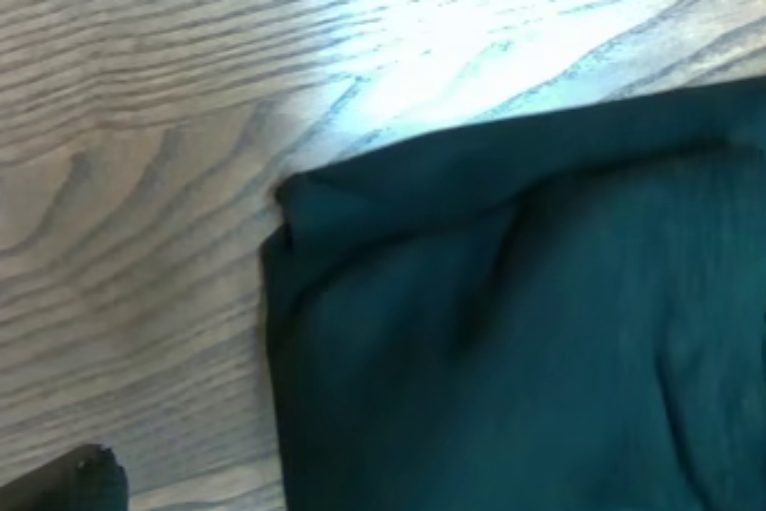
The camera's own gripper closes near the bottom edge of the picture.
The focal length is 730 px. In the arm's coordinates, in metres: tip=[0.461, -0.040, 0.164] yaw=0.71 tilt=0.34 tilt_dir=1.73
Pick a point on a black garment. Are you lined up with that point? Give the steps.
Black garment: at (637, 306)
Going straight down, the gripper lands at: (392, 272)
Gap right in the picture: about 0.077 m
Gap up in the picture: about -0.012 m
Picture right, in the arm's axes = (cos(yaw), sin(yaw)) = (cos(0.71), sin(0.71)) = (0.758, 0.652)
Picture up, in the arm's axes = (-sin(yaw), cos(yaw)) = (-0.652, 0.758)
Move = gap right * picture right + gap up * picture up = 0.077 * (0.758, 0.652) + (-0.012) * (-0.652, 0.758) = (0.066, 0.041) m
New position = tip + move = (0.461, -0.040) + (0.066, 0.041) = (0.527, 0.001) m
Length of the move = sqrt(0.066^2 + 0.041^2) = 0.078 m
Lined up (within 0.02 m)? 0.078 >= 0.02, so no
